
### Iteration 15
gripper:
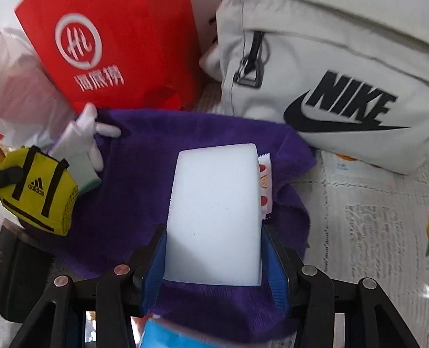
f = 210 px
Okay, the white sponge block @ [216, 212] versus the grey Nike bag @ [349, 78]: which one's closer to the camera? the white sponge block
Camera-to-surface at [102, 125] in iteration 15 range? about 10.3 in

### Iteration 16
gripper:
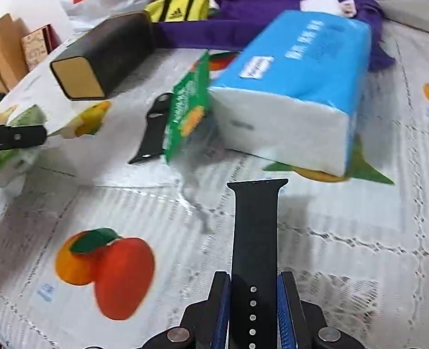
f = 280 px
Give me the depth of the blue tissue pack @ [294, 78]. about 6.2 in
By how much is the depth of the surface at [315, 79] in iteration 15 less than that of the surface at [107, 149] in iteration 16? 2.8 in
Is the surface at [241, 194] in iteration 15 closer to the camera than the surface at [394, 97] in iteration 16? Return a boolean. true
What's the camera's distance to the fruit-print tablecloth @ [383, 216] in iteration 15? about 6.8 in
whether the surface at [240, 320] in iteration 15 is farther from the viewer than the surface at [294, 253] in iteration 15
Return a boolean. true
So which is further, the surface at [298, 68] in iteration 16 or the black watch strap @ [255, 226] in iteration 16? the surface at [298, 68] in iteration 16
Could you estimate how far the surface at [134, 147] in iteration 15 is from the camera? about 10.7 in
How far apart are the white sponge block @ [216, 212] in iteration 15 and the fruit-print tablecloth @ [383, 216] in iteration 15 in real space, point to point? about 7.8 in
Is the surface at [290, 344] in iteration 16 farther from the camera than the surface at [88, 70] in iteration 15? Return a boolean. false
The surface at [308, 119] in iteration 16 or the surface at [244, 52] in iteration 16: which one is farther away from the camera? the surface at [244, 52] in iteration 16
